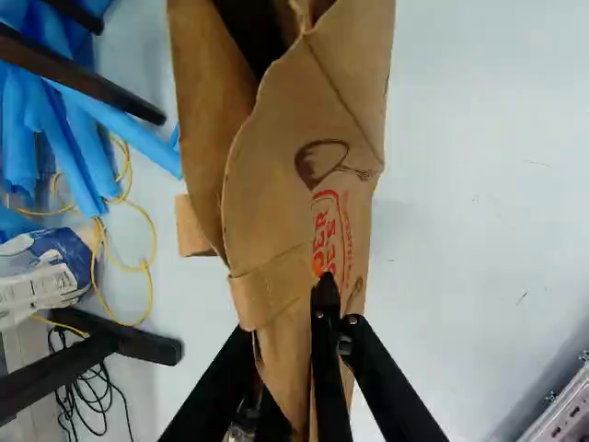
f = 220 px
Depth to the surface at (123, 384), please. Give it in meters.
0.726 meters.
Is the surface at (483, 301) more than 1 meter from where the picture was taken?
No.
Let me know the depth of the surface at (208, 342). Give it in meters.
0.624 meters.
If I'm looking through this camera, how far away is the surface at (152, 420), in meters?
0.707 meters.
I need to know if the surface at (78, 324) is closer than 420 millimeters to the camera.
No.
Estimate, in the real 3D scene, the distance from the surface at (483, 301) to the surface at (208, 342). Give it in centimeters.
68.7 centimeters.
